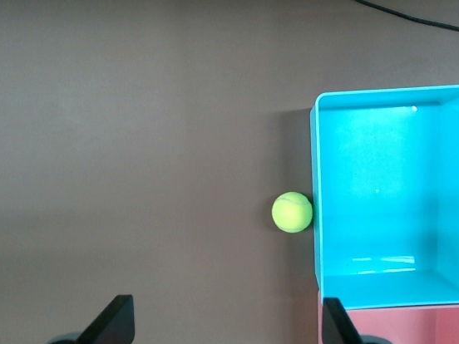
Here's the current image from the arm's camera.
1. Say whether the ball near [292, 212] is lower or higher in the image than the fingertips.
higher
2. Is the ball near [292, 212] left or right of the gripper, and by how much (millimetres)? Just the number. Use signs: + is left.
-77
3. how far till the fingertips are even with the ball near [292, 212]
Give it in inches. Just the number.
13.6
